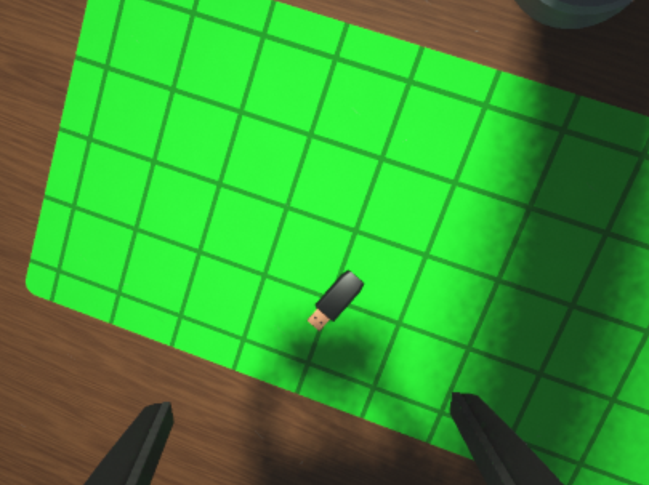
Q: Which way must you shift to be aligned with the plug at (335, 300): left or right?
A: right
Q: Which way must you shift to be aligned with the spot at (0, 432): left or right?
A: left
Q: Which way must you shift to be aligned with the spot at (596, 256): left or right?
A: right
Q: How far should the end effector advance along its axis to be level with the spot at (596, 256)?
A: 18.3 cm
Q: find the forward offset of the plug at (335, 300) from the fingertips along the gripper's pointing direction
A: 18.9 cm
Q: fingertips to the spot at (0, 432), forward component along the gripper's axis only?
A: 20.4 cm
